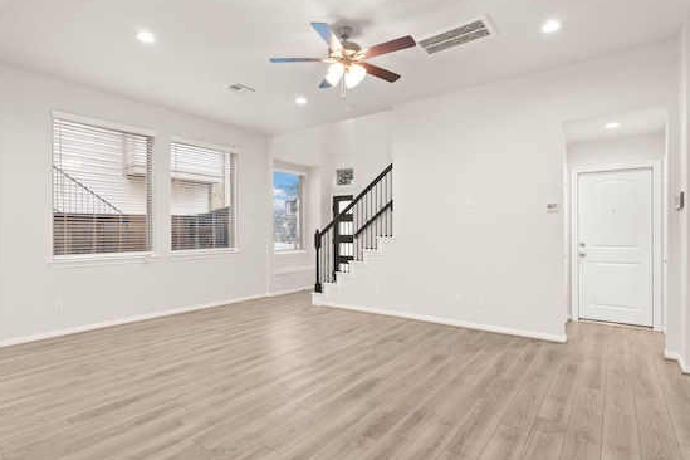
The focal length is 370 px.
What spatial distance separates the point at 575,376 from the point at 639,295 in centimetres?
254

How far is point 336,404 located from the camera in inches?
106

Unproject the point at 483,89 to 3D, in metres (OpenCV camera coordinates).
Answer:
(1.76, -1.79, 4.73)

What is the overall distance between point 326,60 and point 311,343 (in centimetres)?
291

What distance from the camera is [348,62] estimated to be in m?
3.31

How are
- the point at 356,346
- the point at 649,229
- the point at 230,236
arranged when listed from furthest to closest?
the point at 230,236
the point at 649,229
the point at 356,346

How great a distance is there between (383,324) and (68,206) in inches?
169

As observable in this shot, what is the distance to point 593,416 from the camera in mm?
2516

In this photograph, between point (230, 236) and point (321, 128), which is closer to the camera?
point (230, 236)

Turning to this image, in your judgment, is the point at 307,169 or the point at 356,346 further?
the point at 307,169

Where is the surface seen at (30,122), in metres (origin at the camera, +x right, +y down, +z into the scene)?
(-3.64, -1.24, 4.31)

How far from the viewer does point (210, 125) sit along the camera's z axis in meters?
6.21

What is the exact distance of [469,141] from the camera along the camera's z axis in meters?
4.85

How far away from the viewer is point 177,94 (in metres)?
5.02

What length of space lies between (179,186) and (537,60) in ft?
17.0

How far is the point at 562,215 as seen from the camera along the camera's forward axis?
4.20m

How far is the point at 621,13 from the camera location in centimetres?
315

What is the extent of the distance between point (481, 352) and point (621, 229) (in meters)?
2.89

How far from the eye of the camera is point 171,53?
151 inches

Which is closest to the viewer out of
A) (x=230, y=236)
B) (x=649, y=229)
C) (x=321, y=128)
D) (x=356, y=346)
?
(x=356, y=346)

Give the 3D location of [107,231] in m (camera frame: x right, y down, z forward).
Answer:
(-3.22, 0.03, 5.03)

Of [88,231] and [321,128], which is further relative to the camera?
[321,128]

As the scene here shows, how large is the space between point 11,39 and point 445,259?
17.3 ft
